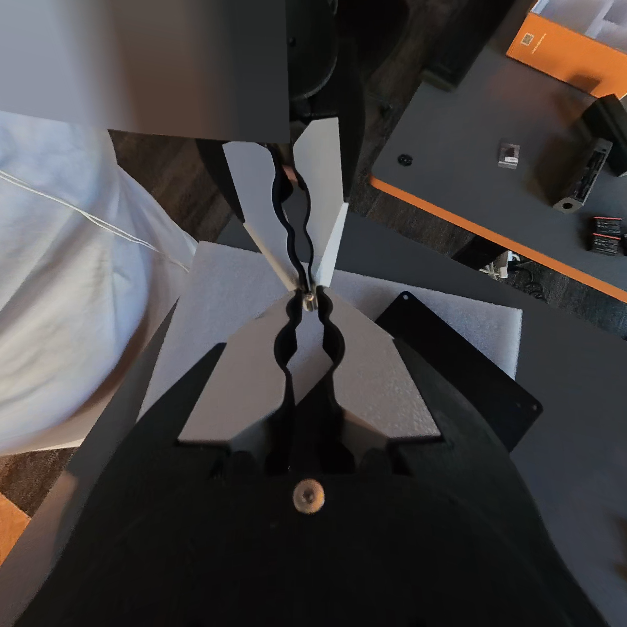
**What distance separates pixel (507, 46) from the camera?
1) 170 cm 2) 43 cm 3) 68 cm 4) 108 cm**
3

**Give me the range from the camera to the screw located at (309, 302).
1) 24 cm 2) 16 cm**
2

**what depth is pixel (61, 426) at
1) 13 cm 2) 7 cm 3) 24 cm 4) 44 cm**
3

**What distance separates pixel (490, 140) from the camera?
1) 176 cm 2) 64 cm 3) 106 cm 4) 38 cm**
2

